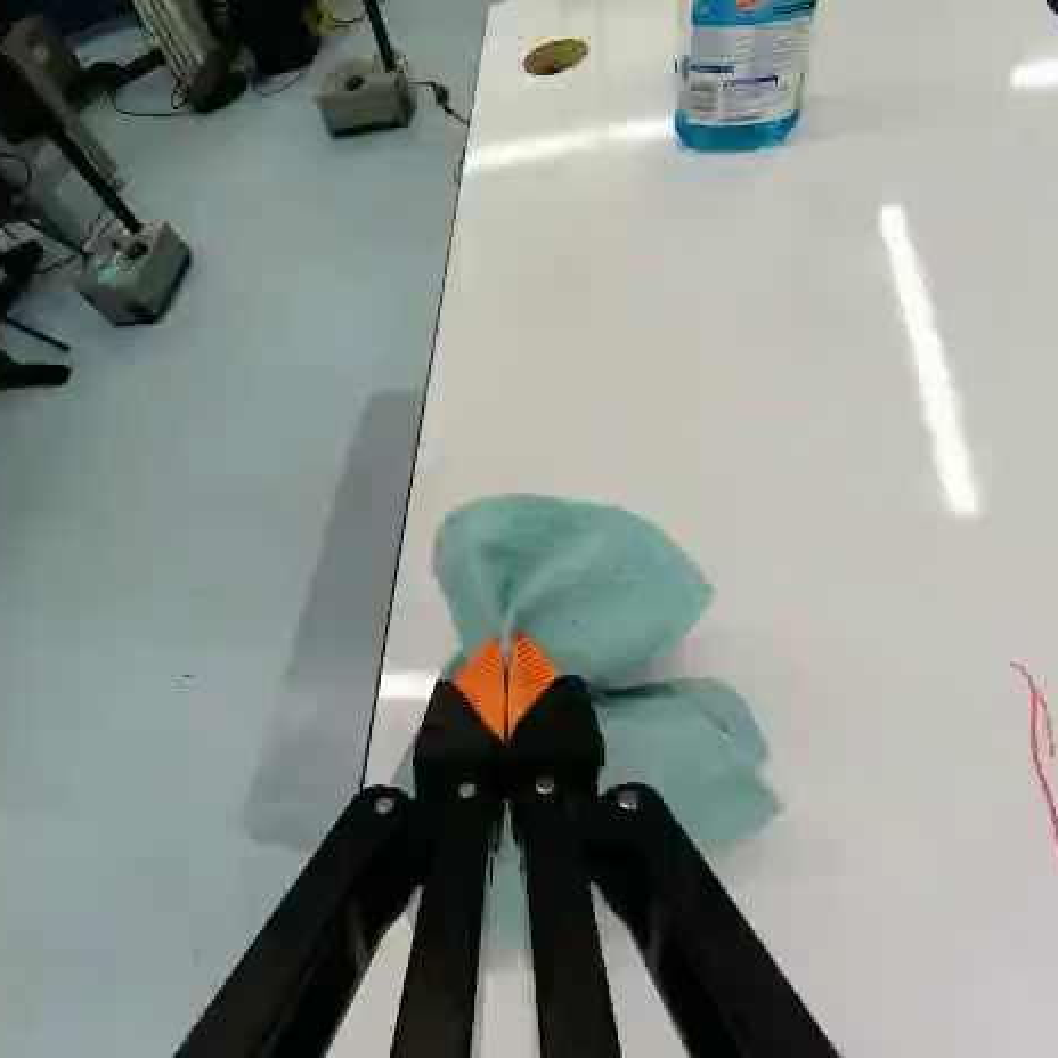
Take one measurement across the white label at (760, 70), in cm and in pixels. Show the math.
True span ≈ 9.7 cm
Opposite edges: (687, 70), (803, 70)
Span in pixels = 803 - 687 = 116 px
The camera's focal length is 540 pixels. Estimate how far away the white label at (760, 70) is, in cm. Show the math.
Distance = focal length · true span / span in pixels = 540 · 9.7 / 116 = 45.2 cm
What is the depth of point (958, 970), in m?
0.225
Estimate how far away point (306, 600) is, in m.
1.302
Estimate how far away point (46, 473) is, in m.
1.738
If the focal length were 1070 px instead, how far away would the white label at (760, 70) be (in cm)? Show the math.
Distance = focal length · true span / span in pixels = 1070 · 9.7 / 116 = 89.5 cm
